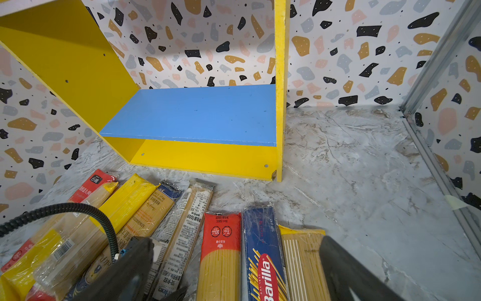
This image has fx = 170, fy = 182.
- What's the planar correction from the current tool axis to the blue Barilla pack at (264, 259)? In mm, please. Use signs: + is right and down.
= [52, 214]
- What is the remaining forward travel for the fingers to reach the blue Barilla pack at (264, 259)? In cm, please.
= 12
